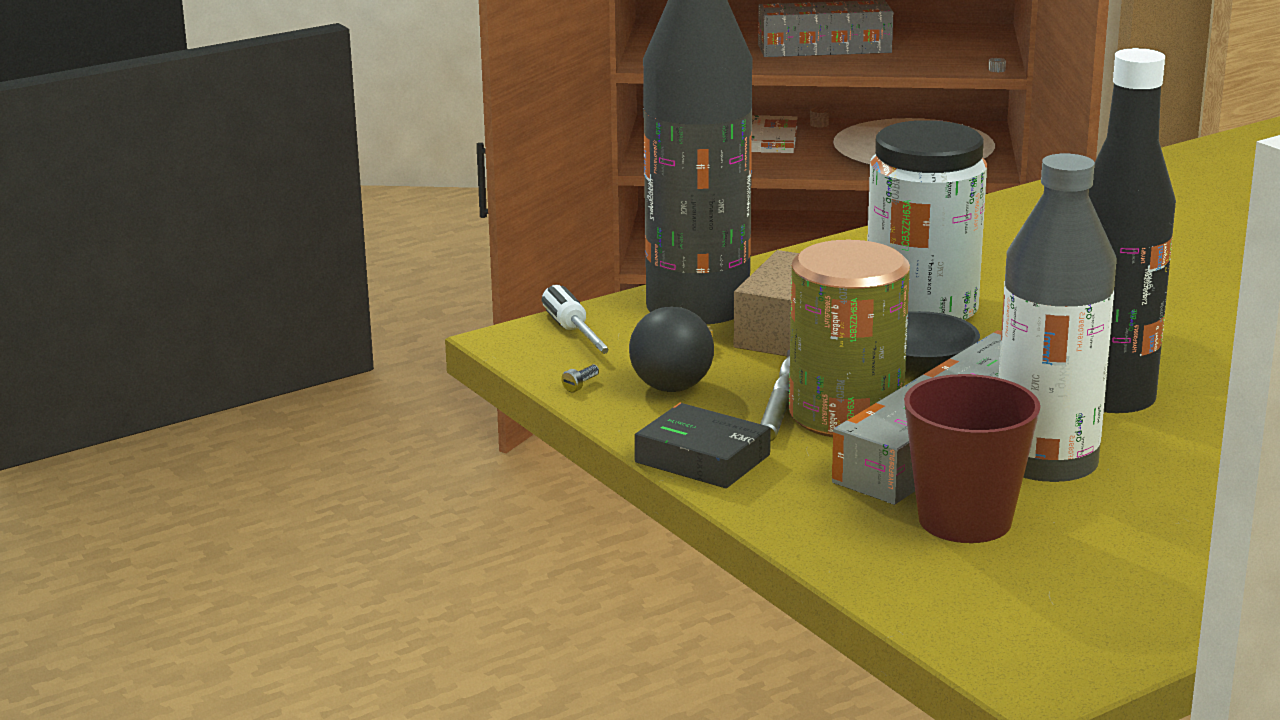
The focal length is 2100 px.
What is the depth value of point (25, 10)? (in metres)

About 3.39 m

What is the depth value of point (904, 420)? (in metres)

About 1.27 m

What is the depth value of the cup at (969, 462)? (in metres)

About 1.18 m

What is the depth value of the screwdriver at (569, 313)? (in metres)

About 1.49 m

What is the depth value of the bolt at (578, 377)? (in metres)

About 1.40 m

What is the depth value of point (893, 471)? (in metres)

About 1.25 m

